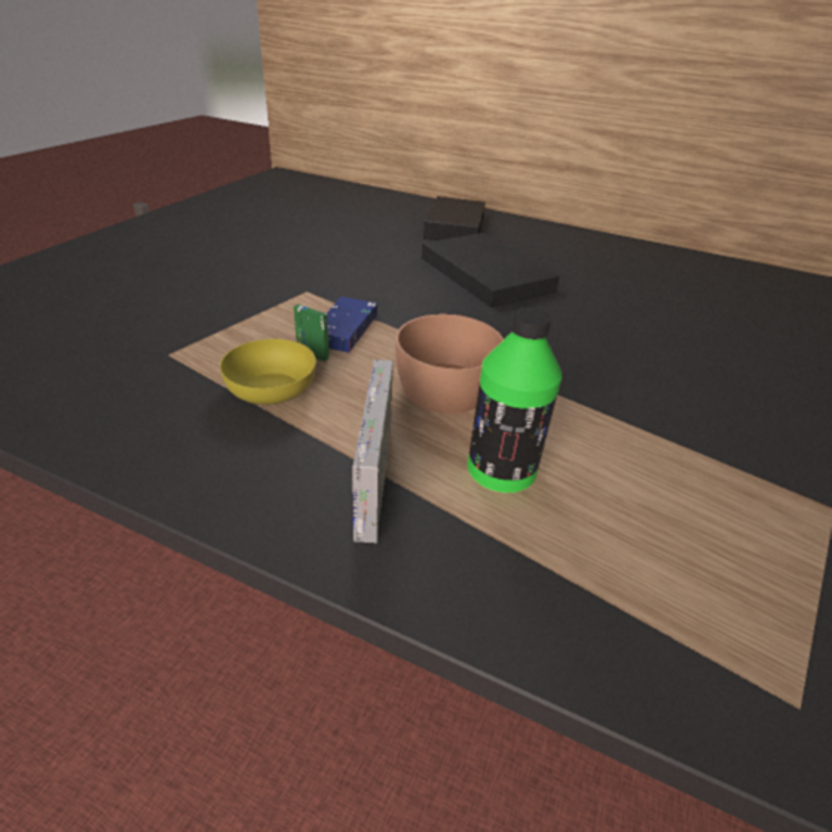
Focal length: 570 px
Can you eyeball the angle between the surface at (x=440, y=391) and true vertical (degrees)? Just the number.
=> 8
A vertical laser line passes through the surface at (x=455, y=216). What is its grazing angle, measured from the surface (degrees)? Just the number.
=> 90
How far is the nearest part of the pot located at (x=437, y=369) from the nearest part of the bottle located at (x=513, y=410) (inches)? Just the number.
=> 1.9
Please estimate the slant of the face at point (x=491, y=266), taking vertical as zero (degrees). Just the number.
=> 90
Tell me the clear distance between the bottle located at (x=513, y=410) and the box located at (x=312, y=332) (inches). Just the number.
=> 8.8
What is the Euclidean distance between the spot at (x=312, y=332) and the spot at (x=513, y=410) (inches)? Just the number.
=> 11.6
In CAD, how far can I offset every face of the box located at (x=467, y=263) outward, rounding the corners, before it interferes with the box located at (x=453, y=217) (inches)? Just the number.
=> 0.5
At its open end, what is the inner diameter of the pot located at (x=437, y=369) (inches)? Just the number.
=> 4.4
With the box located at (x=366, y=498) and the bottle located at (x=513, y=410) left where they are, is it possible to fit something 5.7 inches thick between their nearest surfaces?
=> No.
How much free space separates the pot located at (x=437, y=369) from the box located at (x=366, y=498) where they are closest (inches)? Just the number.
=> 1.6
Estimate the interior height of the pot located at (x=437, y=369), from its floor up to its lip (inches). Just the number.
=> 2.3
